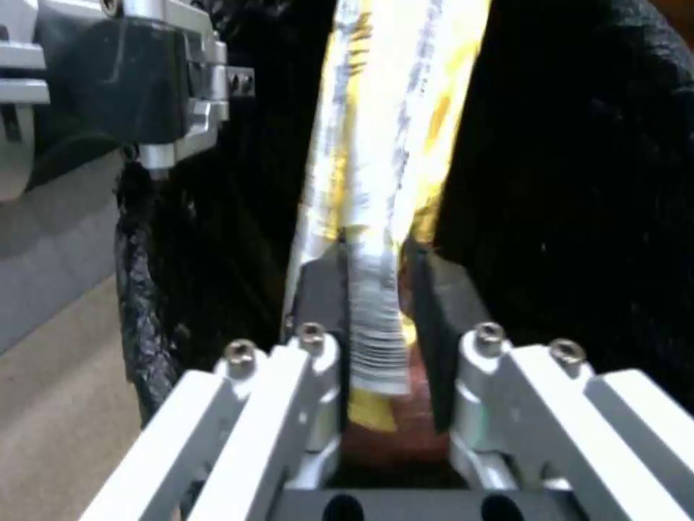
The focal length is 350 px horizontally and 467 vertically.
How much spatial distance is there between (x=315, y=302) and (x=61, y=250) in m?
0.567

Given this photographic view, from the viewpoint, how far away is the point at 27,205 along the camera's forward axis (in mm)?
451

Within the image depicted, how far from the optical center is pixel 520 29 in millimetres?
209

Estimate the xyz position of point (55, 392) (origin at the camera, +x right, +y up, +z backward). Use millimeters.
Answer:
(-394, -134, -469)

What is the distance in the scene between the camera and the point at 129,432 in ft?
1.476

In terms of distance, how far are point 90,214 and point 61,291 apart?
0.098 m

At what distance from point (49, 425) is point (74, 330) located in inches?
4.33

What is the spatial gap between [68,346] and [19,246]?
120mm

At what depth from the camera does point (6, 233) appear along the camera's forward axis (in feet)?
1.452

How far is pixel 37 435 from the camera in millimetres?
439

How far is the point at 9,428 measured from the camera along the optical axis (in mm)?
442

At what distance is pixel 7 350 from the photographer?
49.0 centimetres

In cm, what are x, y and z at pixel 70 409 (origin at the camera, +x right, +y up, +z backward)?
(-36.5, -14.8, -46.0)

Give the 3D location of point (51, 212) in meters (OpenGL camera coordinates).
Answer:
(-0.399, 0.048, -0.471)

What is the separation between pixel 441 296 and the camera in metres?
0.097

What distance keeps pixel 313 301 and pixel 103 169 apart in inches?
21.36

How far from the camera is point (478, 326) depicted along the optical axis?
0.084m
